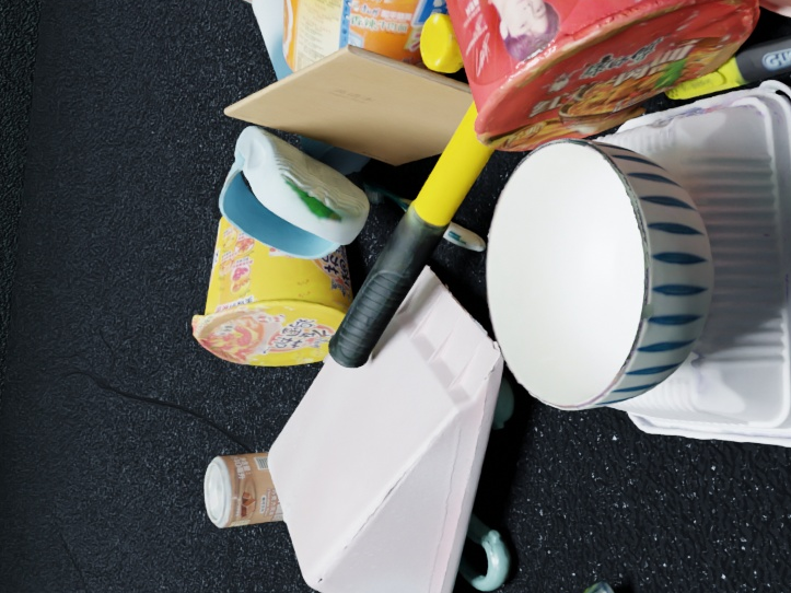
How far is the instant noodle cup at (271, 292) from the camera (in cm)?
86.6
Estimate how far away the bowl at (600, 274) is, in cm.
44.5
